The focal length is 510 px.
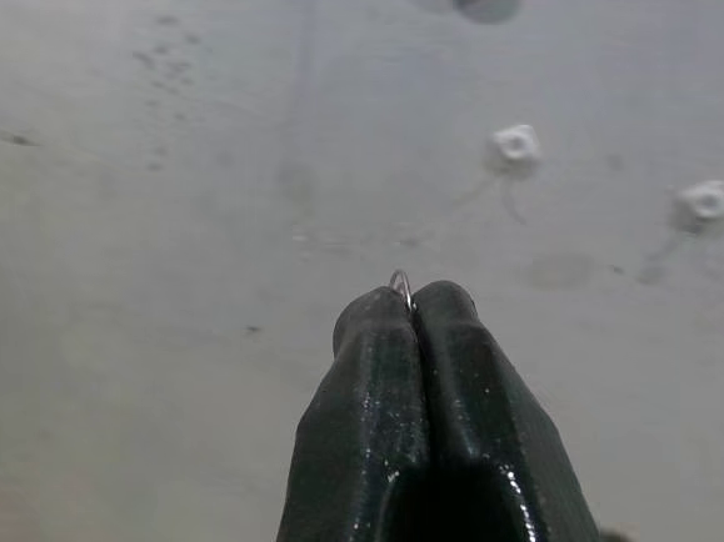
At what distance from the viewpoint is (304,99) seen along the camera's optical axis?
597mm

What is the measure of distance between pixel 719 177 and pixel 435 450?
0.582 meters

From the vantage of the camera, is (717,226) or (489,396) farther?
(717,226)

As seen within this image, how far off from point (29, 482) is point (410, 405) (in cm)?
103.8

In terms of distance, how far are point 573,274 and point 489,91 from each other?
0.220m

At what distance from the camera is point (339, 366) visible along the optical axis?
71 mm

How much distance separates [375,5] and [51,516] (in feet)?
3.103

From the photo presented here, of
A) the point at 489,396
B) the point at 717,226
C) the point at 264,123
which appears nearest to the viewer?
the point at 489,396

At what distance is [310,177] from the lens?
61.2cm

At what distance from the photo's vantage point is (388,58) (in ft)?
1.850

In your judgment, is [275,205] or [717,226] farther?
[275,205]

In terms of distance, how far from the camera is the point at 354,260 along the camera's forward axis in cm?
61.9

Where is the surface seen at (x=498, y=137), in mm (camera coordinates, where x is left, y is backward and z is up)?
(-148, -551, 145)

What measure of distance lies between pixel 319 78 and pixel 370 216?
17.1 cm

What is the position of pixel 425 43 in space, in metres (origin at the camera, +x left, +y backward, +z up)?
(-0.069, -0.551, 0.248)

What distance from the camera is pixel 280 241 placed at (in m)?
0.637

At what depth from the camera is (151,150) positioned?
659mm

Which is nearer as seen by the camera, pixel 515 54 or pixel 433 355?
pixel 433 355

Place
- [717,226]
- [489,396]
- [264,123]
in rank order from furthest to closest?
[264,123] > [717,226] > [489,396]

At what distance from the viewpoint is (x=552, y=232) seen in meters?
0.558

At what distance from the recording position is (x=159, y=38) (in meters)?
0.627

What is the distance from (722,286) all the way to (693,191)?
106 mm

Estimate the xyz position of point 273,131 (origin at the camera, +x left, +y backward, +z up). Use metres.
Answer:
(0.108, -0.613, 0.169)
